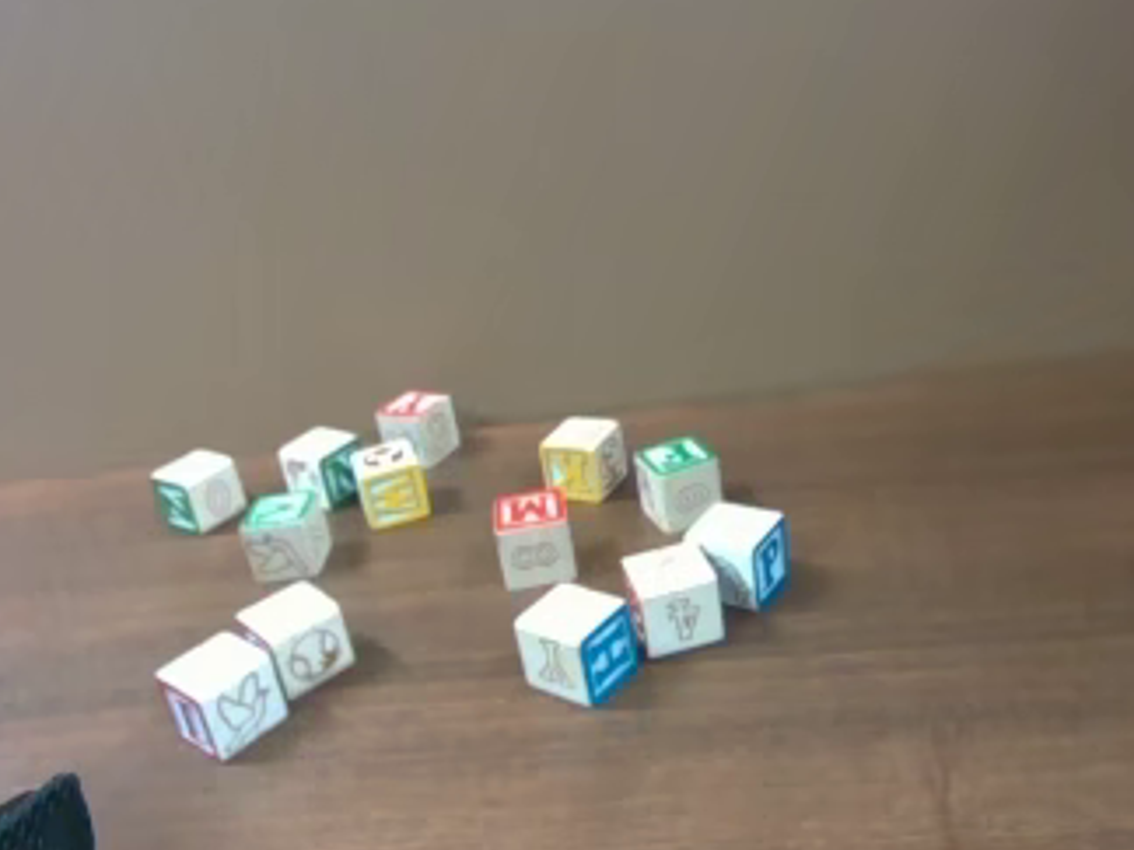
The real width of the pale wooden football-marked cube seen at (218, 680) is roughly 39 millimeters.
Measured from the camera, the pale wooden football-marked cube seen at (218, 680) is 406 millimeters away.
